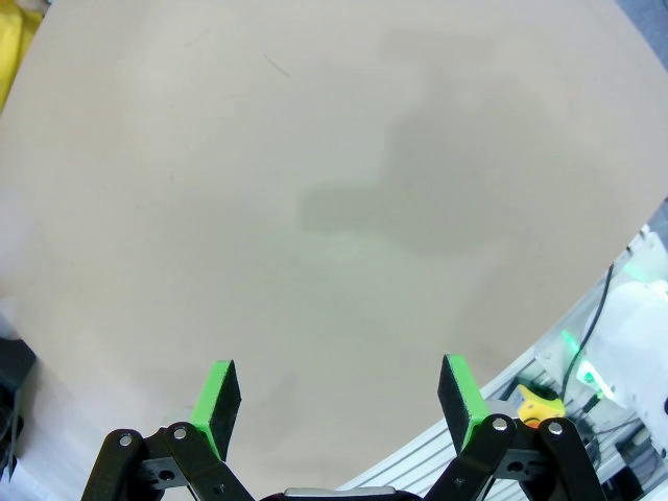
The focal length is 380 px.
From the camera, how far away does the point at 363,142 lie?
0.27 meters

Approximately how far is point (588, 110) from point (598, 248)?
117 mm

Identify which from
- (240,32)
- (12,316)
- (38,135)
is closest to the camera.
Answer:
(240,32)

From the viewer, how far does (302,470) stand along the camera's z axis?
1.271 feet

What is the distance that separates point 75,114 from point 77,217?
0.340ft

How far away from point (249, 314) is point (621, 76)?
1.267 ft

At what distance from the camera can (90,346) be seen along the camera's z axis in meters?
0.37

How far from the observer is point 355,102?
0.861ft

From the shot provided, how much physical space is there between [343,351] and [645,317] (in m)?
0.36

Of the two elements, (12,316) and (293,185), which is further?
(12,316)

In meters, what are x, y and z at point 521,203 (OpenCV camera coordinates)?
(0.146, -0.044, 0.269)

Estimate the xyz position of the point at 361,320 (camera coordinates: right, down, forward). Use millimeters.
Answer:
(23, 52, 317)

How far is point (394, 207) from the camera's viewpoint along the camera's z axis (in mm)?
284

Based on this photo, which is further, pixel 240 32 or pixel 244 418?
pixel 244 418

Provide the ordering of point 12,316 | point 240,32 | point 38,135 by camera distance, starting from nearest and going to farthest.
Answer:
1. point 240,32
2. point 38,135
3. point 12,316

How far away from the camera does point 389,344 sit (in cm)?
32.1

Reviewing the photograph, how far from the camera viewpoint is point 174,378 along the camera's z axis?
1.201 feet

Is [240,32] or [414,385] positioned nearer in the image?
[240,32]

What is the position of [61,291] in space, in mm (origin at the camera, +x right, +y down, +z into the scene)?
(-311, 37, 353)

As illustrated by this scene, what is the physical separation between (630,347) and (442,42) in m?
0.38

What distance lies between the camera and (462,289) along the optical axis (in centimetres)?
29.7

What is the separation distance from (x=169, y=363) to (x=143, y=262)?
112mm

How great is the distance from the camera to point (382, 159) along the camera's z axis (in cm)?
27.3
